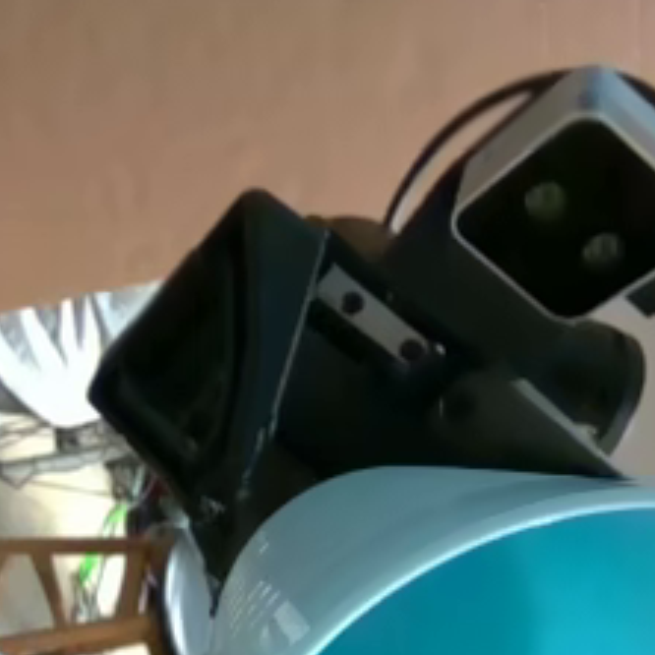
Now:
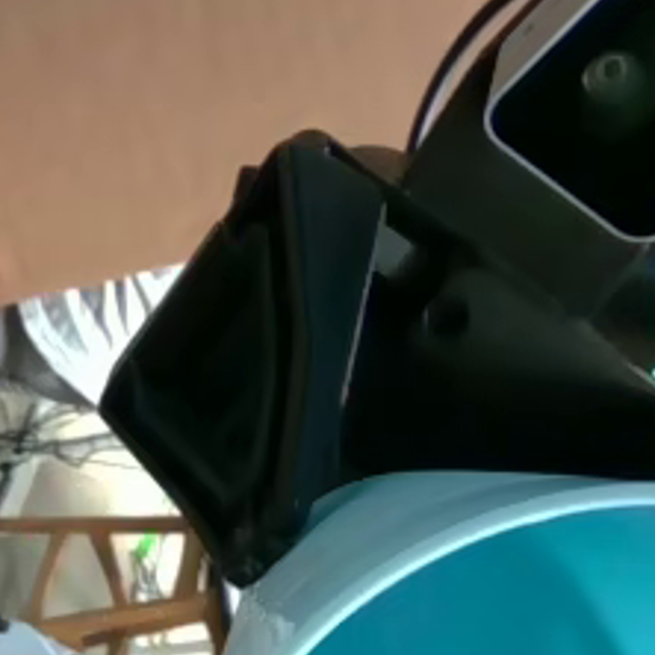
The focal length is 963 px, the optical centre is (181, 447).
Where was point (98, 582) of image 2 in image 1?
[39, 603]
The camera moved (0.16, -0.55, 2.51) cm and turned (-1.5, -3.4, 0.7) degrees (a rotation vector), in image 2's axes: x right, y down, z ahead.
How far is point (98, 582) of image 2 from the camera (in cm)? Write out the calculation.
Match in image 1: (39, 603)
Lens distortion: small
Without the rotation = (39, 603) rotated by (1.5, 3.4, -0.7) degrees = (99, 578)
Shift in y = 578 - 582 = -4 px, too small to triangulate
Depth ≈ 269.4 cm
